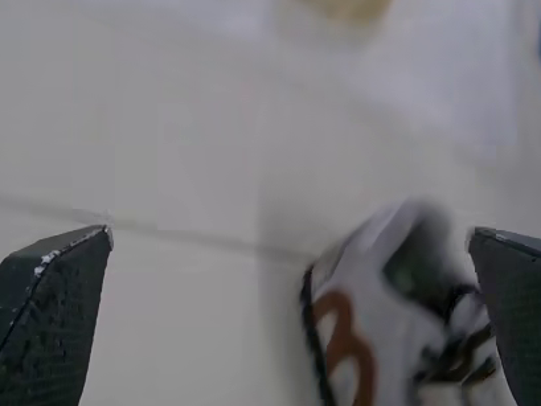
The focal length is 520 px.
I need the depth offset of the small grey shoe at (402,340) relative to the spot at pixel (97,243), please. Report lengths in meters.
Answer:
0.105 m
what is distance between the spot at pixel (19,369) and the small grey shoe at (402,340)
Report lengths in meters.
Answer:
0.157 m
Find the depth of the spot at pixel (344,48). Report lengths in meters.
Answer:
0.407 m
